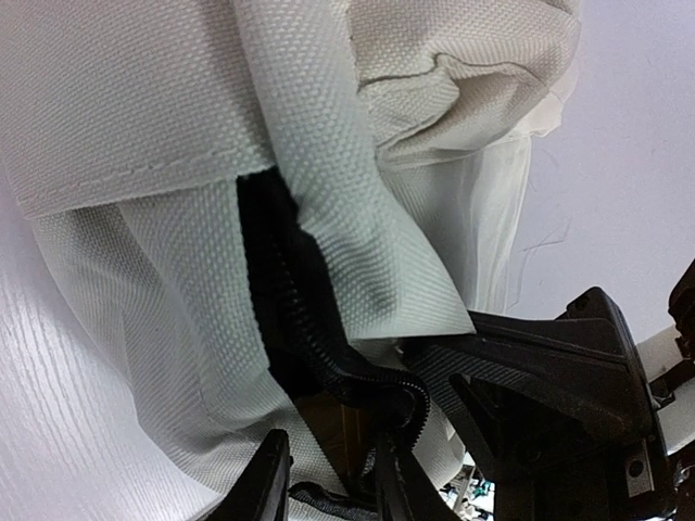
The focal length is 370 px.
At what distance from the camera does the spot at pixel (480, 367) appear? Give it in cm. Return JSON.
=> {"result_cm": 10.4}
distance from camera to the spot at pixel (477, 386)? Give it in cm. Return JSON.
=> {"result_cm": 11.7}
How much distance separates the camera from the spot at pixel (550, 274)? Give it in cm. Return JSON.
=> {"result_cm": 65.4}
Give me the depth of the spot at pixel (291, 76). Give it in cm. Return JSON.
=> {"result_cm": 6.1}
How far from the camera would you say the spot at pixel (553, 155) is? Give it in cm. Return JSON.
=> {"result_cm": 60.6}
